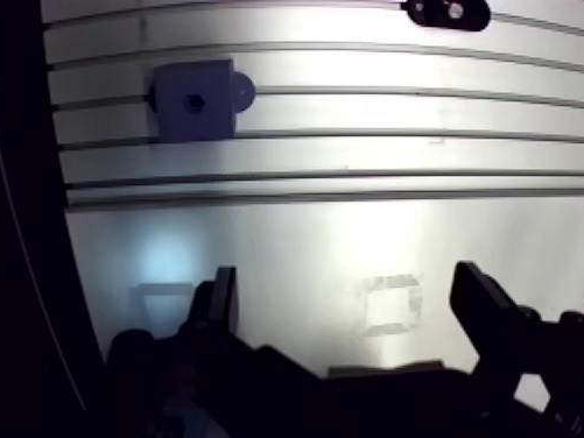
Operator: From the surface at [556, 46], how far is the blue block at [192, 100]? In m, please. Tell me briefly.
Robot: It comes to 0.459 metres.
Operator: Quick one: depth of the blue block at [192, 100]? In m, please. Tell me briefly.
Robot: The blue block at [192, 100] sits about 0.421 metres away.
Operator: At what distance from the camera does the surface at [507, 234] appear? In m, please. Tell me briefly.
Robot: Close to 0.567 metres.
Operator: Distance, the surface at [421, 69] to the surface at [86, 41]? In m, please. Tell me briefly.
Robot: Roughly 0.385 metres in a straight line.
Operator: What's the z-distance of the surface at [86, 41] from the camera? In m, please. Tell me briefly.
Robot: Approximately 0.441 metres.
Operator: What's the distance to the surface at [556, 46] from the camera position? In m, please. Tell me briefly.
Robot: Looks like 0.476 metres.
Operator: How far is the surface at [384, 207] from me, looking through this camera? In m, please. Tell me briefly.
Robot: Estimated at 0.540 metres.
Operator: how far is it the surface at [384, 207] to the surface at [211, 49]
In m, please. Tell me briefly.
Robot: Estimated: 0.276 metres.
